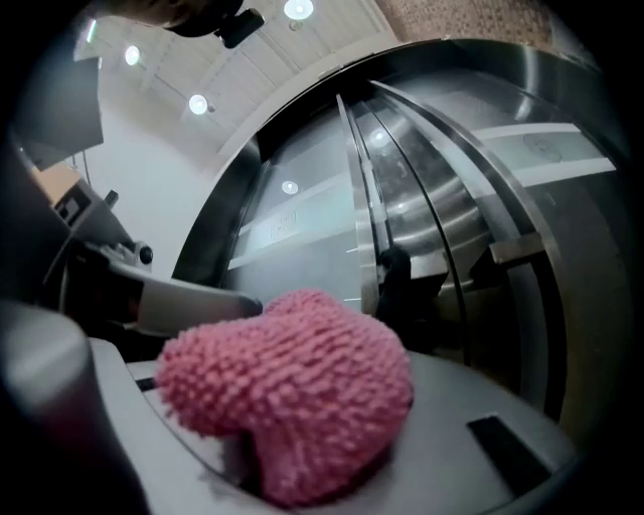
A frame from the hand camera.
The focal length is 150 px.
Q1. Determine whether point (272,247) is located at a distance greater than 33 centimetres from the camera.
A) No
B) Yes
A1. B

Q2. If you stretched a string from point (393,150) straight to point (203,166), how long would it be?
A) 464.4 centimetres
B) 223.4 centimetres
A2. A

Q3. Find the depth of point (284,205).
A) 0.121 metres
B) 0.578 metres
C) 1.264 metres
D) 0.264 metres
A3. B

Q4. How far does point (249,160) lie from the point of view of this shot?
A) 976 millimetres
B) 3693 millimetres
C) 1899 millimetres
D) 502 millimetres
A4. A

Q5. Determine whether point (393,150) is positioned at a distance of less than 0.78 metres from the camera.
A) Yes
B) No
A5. A

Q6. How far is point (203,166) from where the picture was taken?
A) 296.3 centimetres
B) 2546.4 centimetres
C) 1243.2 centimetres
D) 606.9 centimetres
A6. A

